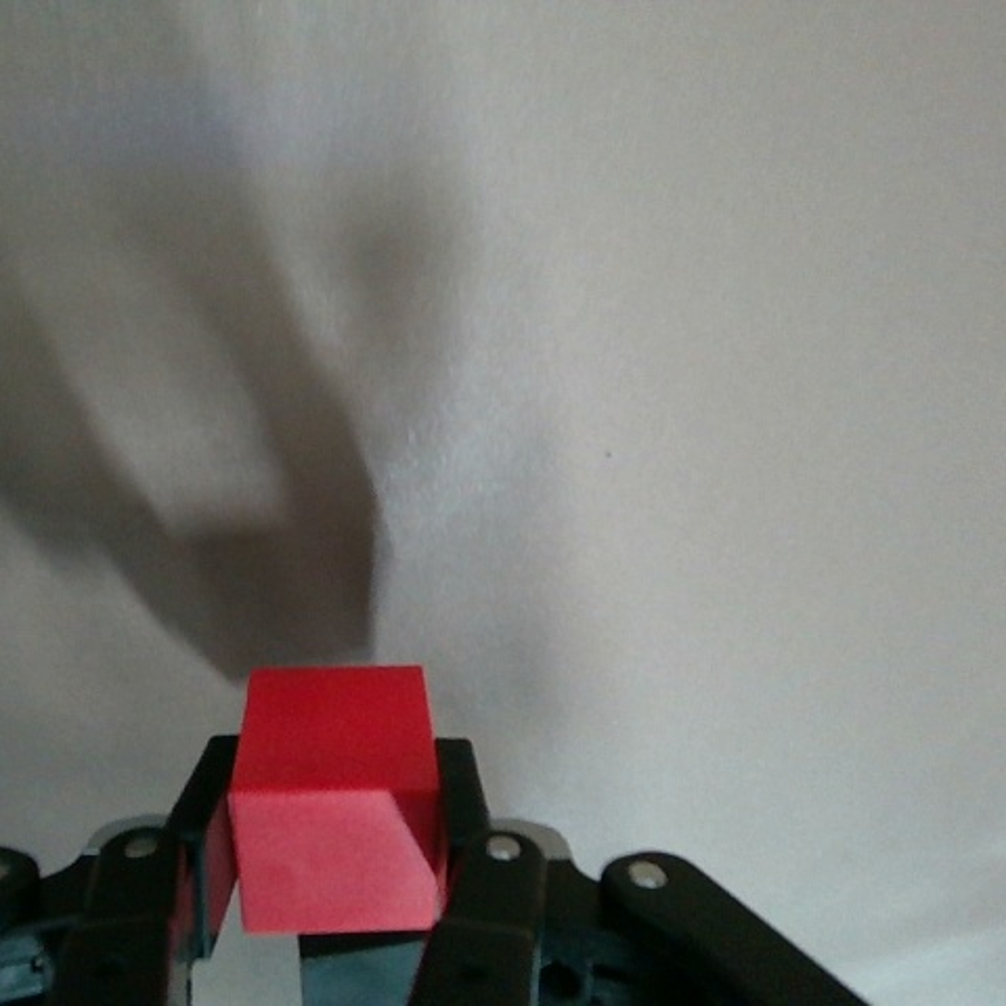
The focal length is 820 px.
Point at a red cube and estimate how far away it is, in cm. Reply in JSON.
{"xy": [332, 797], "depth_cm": 13.6}
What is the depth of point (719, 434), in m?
0.175
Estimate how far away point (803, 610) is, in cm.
21.1
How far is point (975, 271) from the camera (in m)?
0.160
